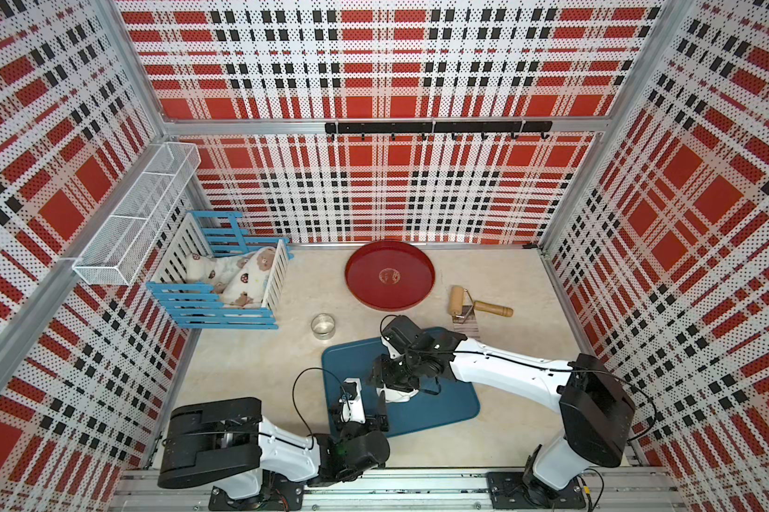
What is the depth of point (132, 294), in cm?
81.7
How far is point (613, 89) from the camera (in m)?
0.87
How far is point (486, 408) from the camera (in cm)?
86.6
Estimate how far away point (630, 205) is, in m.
0.88
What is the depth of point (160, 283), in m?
0.90
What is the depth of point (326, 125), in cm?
89.5
